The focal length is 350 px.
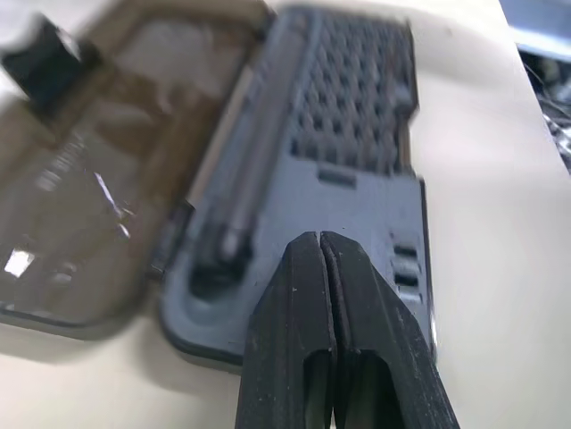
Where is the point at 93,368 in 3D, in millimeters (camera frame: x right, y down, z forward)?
(-51, 41, 94)

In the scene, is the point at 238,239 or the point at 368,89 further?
the point at 368,89

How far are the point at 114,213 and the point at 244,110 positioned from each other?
6.2 cm

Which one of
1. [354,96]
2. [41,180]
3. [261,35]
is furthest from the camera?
[261,35]

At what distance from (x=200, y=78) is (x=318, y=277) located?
134 millimetres

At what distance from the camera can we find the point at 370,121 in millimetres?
150

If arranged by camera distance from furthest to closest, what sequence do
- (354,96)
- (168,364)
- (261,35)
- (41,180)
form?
(261,35) > (354,96) > (41,180) > (168,364)

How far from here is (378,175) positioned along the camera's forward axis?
132 millimetres

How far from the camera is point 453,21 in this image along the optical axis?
0.817 ft

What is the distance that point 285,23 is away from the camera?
0.188 m

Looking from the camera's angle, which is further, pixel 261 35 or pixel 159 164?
pixel 261 35

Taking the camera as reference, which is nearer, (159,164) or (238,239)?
(238,239)

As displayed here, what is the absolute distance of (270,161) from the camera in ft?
0.409

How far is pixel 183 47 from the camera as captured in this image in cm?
18.2

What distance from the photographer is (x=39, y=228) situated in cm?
11.2

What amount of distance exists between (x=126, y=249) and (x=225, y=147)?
48 mm

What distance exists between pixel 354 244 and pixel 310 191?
3.9 cm

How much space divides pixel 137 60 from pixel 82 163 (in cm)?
6.9

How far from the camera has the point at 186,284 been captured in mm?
97

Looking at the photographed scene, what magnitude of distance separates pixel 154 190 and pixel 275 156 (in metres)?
0.045

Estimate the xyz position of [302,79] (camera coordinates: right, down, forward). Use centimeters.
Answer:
(0.8, -6.2, 16.0)

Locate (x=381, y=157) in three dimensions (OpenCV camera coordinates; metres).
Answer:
(0.037, -0.022, 0.138)

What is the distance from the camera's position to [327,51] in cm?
17.8
